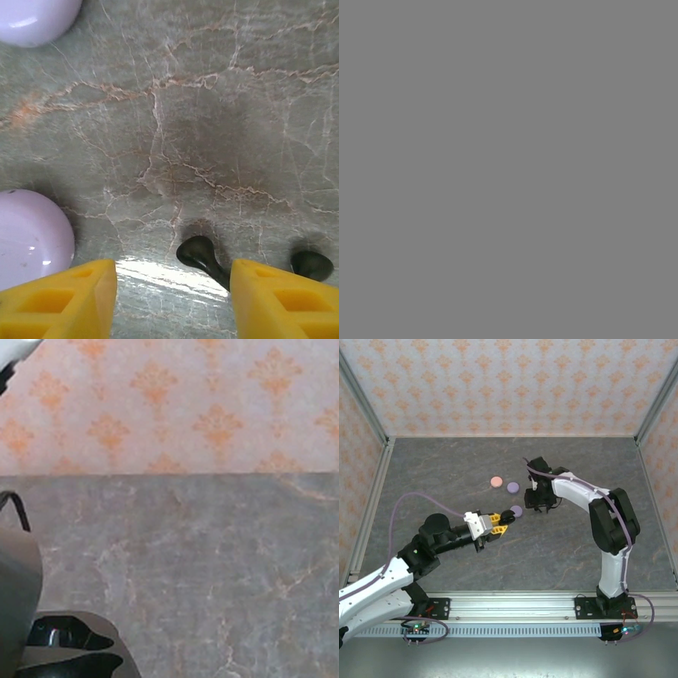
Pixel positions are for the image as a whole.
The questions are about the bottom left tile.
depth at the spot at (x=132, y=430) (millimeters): 780
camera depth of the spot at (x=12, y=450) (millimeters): 839
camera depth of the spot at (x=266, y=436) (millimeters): 746
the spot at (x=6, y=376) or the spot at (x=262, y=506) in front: spot at (x=6, y=376)
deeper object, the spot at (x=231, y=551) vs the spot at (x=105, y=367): spot at (x=105, y=367)
